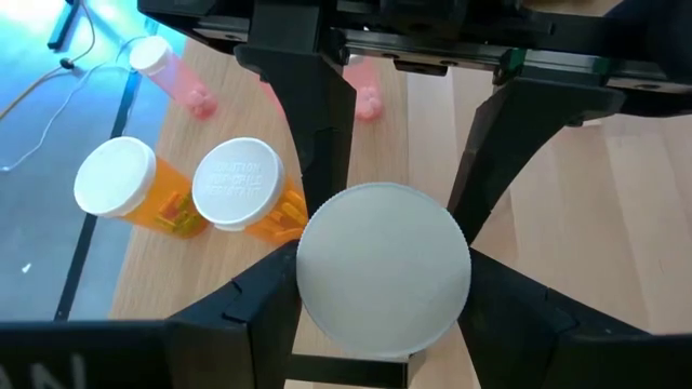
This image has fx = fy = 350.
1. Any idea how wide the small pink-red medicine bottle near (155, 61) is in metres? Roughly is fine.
0.02 meters
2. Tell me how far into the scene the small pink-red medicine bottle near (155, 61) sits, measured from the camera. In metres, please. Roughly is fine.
0.23 meters
